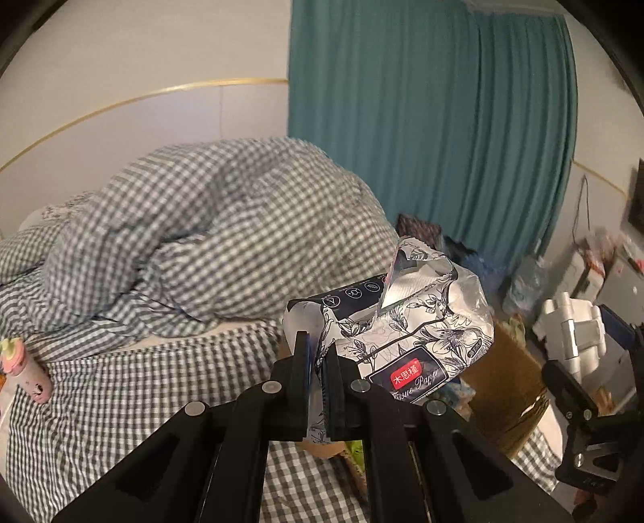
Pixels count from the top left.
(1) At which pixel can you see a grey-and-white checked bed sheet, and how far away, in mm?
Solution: (120, 402), 303 mm
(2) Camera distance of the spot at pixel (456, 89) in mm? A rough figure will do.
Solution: The camera is 1280 mm from the spot at pixel (456, 89).
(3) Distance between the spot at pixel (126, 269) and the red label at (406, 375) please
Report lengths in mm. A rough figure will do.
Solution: The distance is about 450 mm.
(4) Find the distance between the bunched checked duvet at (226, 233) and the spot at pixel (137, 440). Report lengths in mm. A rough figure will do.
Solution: Roughly 391 mm in a straight line.
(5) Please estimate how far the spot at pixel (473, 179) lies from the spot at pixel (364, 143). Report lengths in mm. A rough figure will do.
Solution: Roughly 1144 mm in a straight line.
